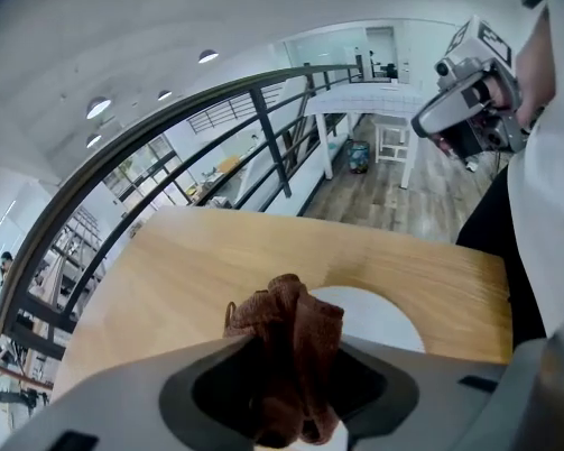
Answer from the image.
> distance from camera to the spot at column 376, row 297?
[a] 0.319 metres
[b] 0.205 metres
[b]
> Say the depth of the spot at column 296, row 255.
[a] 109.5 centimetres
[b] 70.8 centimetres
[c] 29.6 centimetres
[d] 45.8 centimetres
[c]
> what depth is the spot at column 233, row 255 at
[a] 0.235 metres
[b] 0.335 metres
[b]
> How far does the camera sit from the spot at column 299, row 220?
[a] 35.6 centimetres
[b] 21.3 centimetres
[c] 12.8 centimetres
[a]
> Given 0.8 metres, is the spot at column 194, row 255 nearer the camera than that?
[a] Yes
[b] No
[a]
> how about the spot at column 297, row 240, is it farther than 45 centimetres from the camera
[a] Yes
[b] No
[b]
